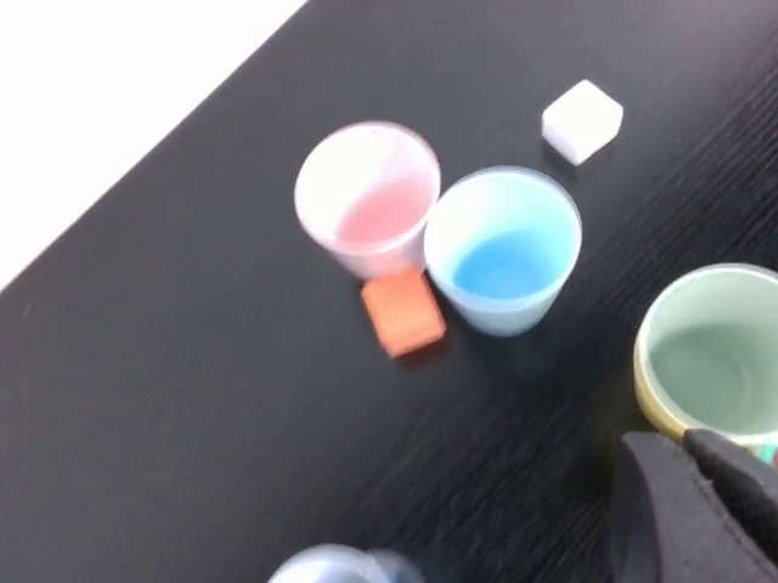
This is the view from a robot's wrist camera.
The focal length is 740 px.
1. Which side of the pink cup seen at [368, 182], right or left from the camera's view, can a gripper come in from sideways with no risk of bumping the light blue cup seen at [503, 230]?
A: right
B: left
B
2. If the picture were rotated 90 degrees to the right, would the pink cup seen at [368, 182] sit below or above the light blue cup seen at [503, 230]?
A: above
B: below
A
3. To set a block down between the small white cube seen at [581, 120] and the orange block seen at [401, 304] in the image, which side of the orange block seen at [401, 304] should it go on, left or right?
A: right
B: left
A
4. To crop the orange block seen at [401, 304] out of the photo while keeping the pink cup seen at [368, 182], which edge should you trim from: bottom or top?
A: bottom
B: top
A
